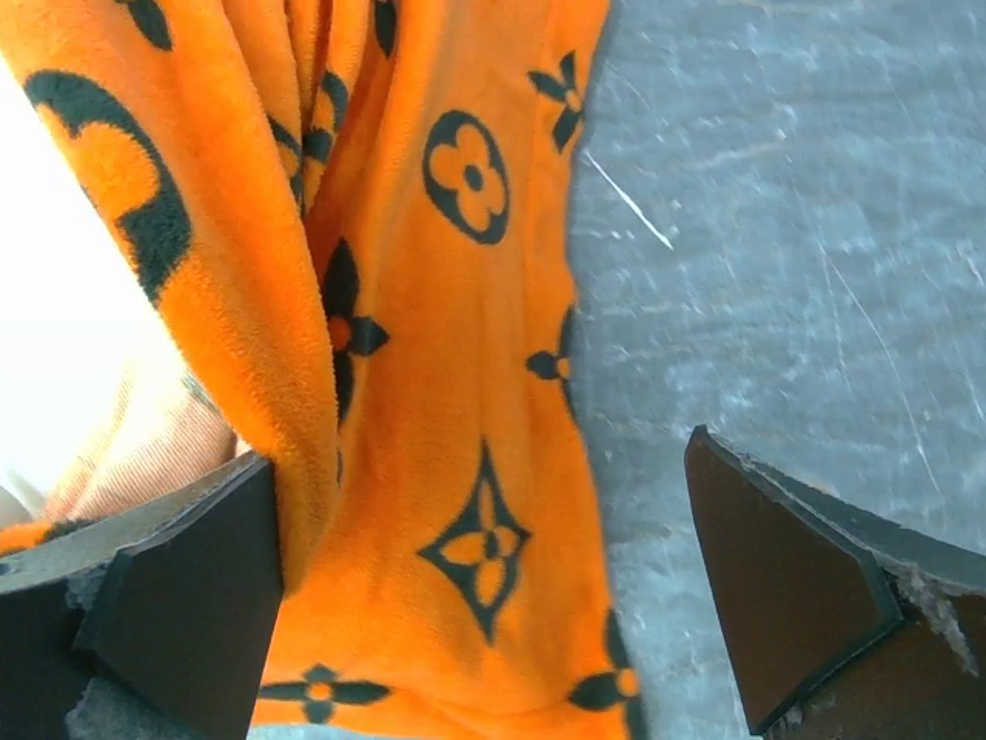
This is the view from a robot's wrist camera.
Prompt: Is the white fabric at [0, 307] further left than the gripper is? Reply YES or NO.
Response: YES

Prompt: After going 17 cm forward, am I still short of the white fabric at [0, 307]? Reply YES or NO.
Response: NO

